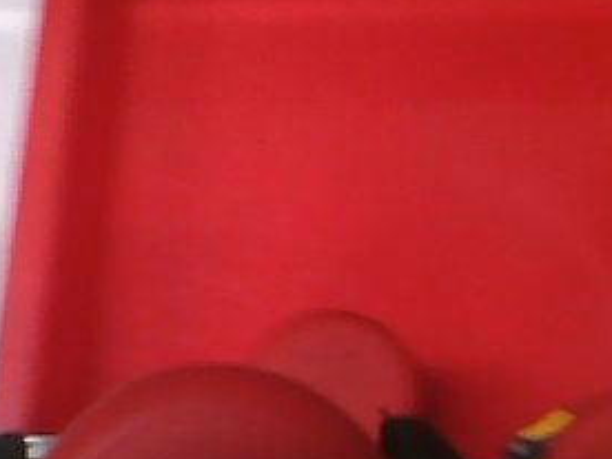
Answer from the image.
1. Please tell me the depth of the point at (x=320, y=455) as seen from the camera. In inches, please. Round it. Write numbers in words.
Four inches.
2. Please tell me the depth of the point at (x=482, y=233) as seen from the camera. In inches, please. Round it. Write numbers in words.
Thirteen inches.
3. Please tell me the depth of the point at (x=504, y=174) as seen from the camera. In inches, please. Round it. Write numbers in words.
Thirteen inches.
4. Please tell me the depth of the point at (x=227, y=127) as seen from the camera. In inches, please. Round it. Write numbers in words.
Thirteen inches.
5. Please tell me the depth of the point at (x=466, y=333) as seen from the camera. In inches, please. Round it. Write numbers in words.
Thirteen inches.
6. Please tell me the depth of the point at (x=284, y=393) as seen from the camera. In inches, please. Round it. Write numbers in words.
Four inches.
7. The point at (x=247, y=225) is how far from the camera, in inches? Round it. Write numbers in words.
Thirteen inches.
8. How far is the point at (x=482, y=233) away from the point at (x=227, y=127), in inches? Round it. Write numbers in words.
Three inches.
